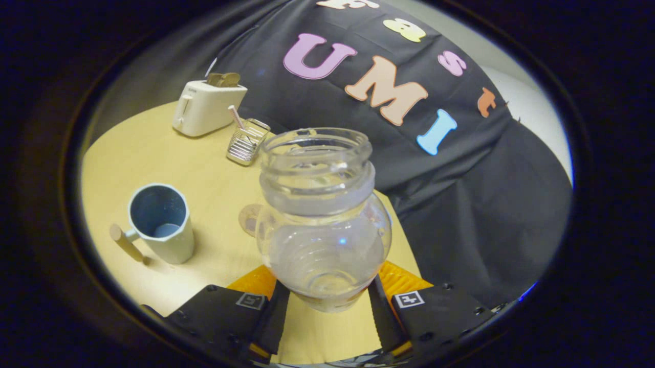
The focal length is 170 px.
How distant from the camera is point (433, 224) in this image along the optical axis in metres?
0.847

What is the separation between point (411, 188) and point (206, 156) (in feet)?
3.177

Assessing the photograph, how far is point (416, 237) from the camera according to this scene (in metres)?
0.893

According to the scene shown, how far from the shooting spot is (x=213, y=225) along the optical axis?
0.714 ft

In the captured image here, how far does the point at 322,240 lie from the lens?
0.242 ft

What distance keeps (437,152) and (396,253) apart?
26.84 inches

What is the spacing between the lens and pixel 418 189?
89.9 cm

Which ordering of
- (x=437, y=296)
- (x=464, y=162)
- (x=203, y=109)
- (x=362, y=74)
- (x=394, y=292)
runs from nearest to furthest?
(x=437, y=296), (x=394, y=292), (x=203, y=109), (x=362, y=74), (x=464, y=162)

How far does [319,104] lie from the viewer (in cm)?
70.5

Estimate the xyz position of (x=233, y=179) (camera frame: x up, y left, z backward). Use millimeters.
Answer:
(27, 212, -318)

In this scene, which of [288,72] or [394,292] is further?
[288,72]

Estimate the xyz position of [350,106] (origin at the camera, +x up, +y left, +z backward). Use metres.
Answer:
(0.458, -0.087, -0.703)

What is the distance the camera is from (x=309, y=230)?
0.074 m

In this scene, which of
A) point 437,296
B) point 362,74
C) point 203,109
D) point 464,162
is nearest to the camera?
point 437,296

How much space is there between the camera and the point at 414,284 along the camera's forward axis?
84 millimetres

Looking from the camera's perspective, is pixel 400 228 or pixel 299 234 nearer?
pixel 299 234

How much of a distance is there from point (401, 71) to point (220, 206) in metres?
0.932

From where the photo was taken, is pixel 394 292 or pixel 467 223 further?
pixel 467 223

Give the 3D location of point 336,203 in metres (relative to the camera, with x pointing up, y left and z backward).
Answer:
(-0.006, -0.002, -0.067)

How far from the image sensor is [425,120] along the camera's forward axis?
69.7cm

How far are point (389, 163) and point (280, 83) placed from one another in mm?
744

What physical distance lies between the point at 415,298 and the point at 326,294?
4.9cm

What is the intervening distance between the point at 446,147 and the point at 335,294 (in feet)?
3.282
